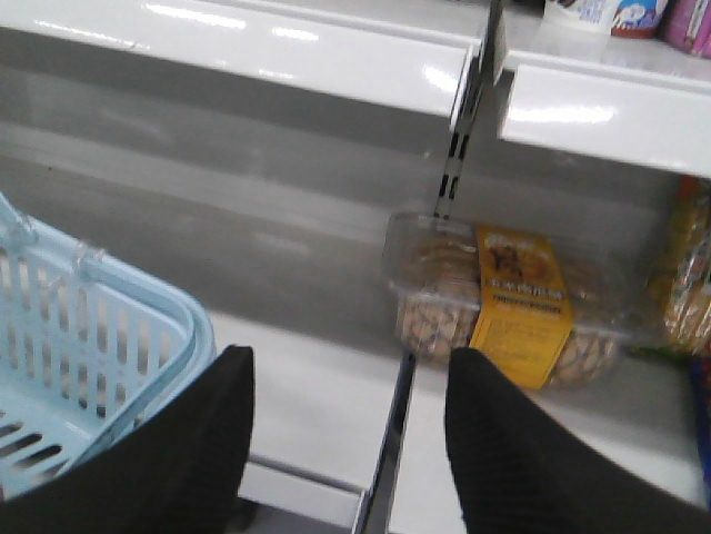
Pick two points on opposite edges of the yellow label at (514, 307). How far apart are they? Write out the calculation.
Actual size ≈ 7.3 cm
Edge pixels: (482, 305), (571, 311)
Apparent size = sqrt((571 - 482)^2 + (311 - 305)^2) = 89 px
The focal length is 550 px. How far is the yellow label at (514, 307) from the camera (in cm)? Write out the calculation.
Distance from the camera = focal length * actual size / apparent size = 550 * 7.3 / 89 = 45.1 cm
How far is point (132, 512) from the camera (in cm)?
6.1
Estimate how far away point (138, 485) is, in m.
0.07
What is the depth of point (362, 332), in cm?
54.5
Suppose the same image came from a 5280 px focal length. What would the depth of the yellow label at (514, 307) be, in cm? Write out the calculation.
Distance from the camera = focal length * actual size / apparent size = 5280 * 7.3 / 89 = 433.1 cm
